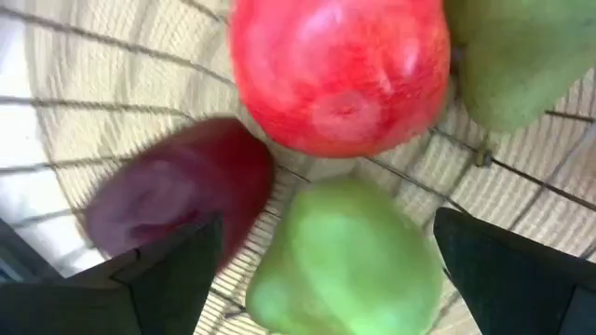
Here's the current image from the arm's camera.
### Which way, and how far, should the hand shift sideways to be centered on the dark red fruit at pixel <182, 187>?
From here, 5.7 centimetres to the left.

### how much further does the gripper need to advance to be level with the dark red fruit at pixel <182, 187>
Still 1.2 centimetres.

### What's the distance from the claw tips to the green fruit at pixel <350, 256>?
About 1.5 centimetres from the green fruit at pixel <350, 256>.

